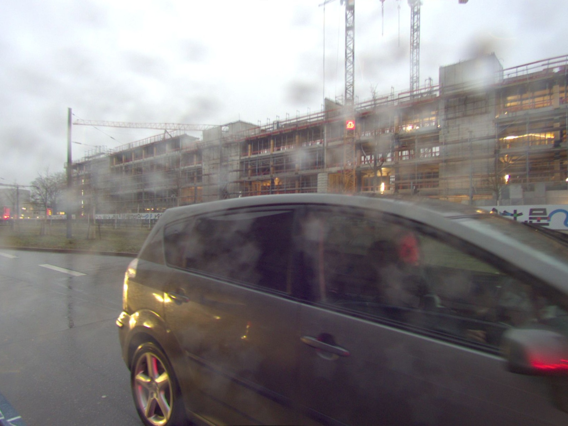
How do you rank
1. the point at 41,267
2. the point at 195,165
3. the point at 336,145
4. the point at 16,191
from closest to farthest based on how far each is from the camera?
the point at 41,267
the point at 16,191
the point at 336,145
the point at 195,165

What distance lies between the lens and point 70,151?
26403 mm

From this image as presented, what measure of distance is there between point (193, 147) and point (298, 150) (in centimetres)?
2867

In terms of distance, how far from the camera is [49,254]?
13704mm

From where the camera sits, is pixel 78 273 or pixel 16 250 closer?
pixel 78 273

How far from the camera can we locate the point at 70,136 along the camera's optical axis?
26.4 metres

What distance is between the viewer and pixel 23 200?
36.3m

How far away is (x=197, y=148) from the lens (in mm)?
71046

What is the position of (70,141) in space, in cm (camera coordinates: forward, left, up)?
(2639, 1642, 537)

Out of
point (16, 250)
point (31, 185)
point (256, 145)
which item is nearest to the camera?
point (16, 250)

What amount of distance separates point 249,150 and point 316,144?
13.2 metres

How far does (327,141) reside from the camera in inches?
2110

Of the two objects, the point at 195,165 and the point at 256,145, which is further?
the point at 195,165

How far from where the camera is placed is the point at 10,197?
35199mm

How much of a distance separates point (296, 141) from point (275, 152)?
4.74 metres

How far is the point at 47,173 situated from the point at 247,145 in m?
40.2

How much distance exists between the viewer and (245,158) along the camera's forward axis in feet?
211

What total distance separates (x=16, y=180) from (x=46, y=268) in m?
33.9

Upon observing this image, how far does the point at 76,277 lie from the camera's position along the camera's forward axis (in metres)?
8.39

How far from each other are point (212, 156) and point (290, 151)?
19.8 metres

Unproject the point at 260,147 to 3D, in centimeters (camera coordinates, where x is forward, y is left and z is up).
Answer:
(6898, 460, 1253)

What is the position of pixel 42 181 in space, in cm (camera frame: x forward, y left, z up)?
(2947, 2077, 264)

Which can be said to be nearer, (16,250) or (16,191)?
(16,250)
